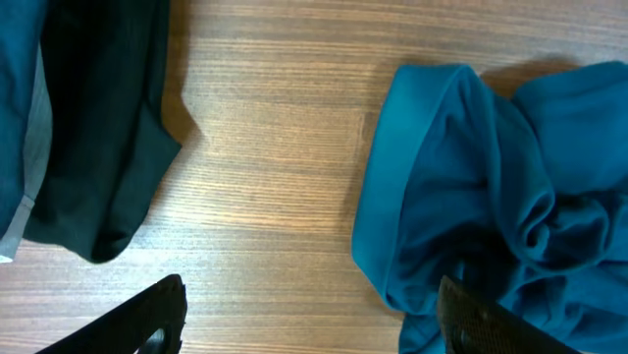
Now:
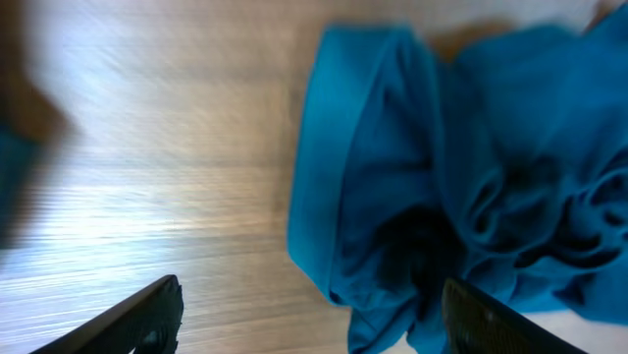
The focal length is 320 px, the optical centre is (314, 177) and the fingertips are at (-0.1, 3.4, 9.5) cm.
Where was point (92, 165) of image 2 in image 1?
[208, 166]
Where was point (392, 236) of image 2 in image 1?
[446, 248]
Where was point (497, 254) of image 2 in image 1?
[549, 271]
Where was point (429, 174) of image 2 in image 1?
[484, 193]
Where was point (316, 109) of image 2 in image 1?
[386, 132]
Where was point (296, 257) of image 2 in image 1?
[358, 258]
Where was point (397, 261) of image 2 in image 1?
[452, 272]
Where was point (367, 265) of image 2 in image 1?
[421, 272]
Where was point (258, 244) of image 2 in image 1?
[326, 244]
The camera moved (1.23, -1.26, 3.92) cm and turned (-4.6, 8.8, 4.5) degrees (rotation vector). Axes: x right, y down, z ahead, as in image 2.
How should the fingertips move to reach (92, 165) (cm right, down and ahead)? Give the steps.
Match in image 1: (208, 166)
Lens distortion: small
Corrected for the turn = (208, 166) rotated by (4.6, -8.8, -4.5) degrees = (148, 150)
Parallax in x = 148 − 92 = 56 px
Pixels from centre = 148 − 314 = -166 px
Depth = (focal length × move right − pixels from centre × move ahead) ÷ parallax = (320 × 1.23 − (-166) × 3.92) ÷ 56 = (393.6 − (-650.72)) ÷ 56 = 1044.32 ÷ 56 = 18.6 cm
Right of the camera ≈ -13.1 cm
Down from the camera ≈ -0.7 cm
From the fingertips = (right, down, depth) − fingertips = (-13.1, -0.7, 18.6) − (-0.1, 3.4, 9.5) = (-13.0, -4.1, 9.1) cm
Between the fingers? no
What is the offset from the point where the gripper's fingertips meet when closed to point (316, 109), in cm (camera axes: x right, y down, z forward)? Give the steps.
Match in image 1: (386, 132)
Lens distortion: small
Corrected for the turn = (386, 132) rotated by (4.6, -8.8, -4.5) degrees = (332, 103)
Parallax in x = 332 − 316 = 16 px
Pixels from centre = 332 − 314 = 18 px
Depth = (focal length × move right − pixels from centre × move ahead) ÷ parallax = (320 × 1.23 − 18 × 3.92) ÷ 16 = (393.6 − 70.56) ÷ 16 = 323.04 ÷ 16 = 20.2 cm
Right of the camera = (x − centre x) × depth ÷ focal length = (316 − 314) × 20.2 ÷ 320 = 0.1 cm
Down from the camera = (y − centre y) × depth ÷ focal length = (109 − 177) × 20.2 ÷ 320 = -4.3 cm
From the fingertips = (right, down, depth) − fingertips = (0.1, -4.3, 20.2) − (-0.1, 3.4, 9.5) = (0.2, -7.7, 10.7) cm
Between the fingers? no
